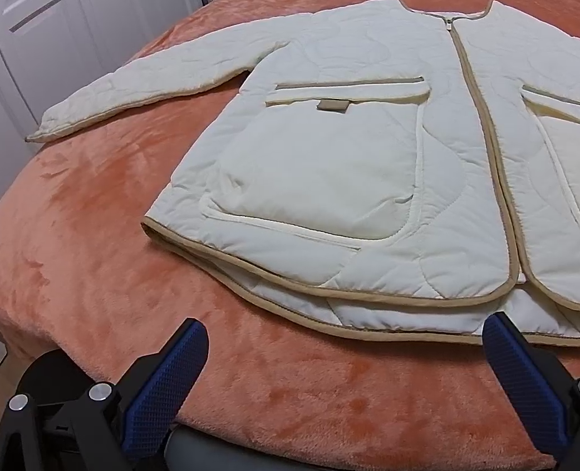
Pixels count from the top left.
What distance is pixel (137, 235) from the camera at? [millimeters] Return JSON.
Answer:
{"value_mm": 262}
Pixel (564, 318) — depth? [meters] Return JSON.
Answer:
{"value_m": 0.140}
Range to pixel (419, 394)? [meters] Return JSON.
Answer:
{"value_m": 0.159}
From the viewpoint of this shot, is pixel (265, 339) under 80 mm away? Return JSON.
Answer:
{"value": false}
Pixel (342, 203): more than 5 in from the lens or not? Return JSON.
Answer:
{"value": true}
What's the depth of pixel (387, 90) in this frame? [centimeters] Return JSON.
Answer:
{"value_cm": 29.6}
